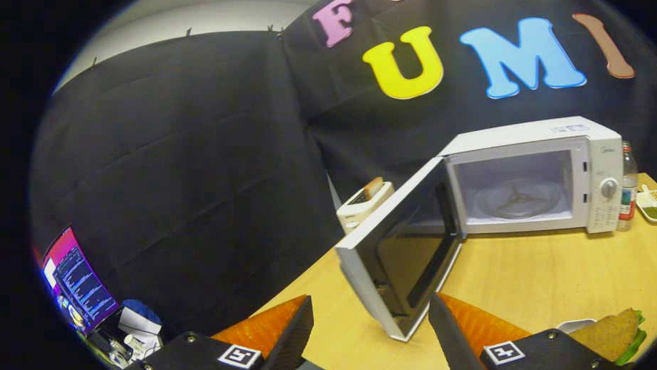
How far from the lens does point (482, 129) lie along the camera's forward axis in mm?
643

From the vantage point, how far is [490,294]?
0.29 metres

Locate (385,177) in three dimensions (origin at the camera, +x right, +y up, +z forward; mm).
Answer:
(253, 39, 1024)

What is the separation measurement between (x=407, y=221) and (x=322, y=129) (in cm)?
94.5

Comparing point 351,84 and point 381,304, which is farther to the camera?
point 351,84

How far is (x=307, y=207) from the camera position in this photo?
113.4 cm

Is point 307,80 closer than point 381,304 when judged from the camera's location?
No

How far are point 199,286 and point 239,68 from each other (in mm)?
1139

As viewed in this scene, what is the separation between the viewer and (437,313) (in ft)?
0.35

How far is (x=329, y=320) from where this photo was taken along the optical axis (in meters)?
0.43

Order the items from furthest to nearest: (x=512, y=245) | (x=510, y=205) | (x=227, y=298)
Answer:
(x=227, y=298), (x=510, y=205), (x=512, y=245)

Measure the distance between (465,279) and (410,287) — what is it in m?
0.16

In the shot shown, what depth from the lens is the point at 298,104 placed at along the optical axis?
46.39 inches

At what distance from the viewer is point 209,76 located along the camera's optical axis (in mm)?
886

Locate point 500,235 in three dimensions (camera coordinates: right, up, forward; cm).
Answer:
(40.0, -12.8, 42.9)

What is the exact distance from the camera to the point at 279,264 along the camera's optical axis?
0.99m

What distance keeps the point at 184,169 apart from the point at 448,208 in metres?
0.92
